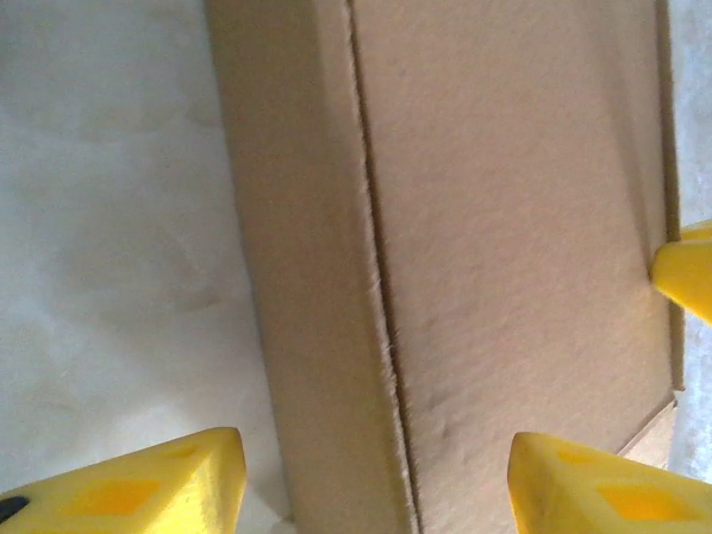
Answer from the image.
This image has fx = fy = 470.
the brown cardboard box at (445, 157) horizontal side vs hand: right
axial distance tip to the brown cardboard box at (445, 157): 3 centimeters
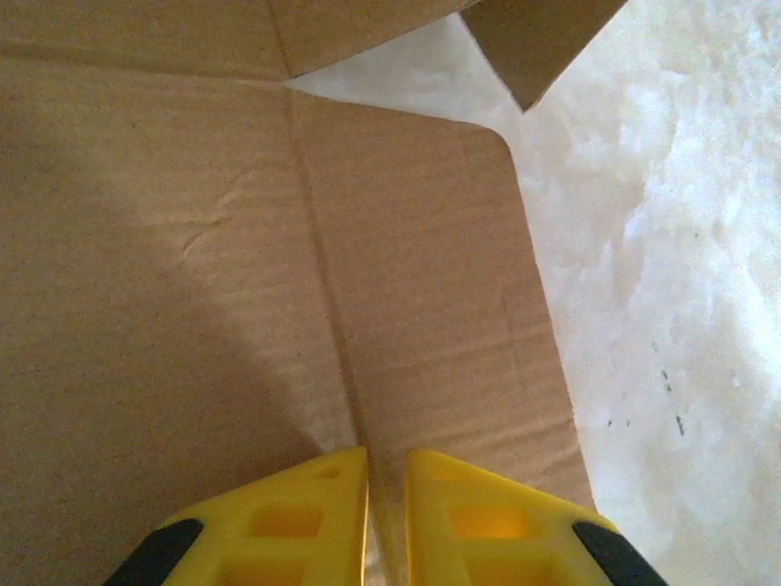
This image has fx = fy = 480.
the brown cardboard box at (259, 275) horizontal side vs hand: left
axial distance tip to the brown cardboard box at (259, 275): 2 centimeters
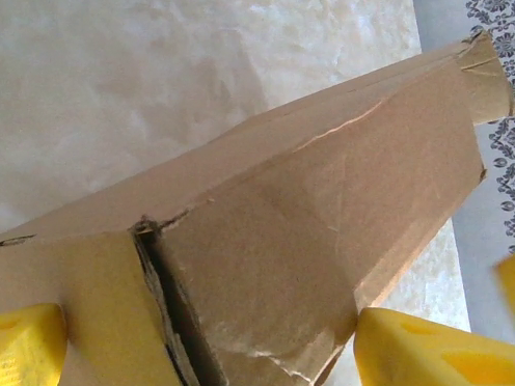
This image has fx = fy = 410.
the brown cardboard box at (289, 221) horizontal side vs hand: right
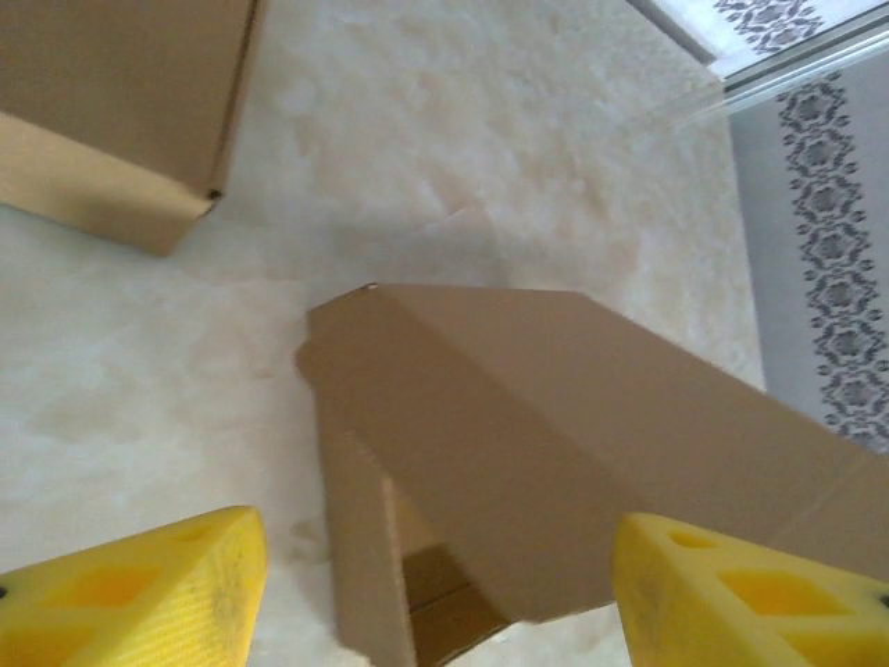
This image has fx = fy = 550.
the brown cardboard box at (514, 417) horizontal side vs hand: right
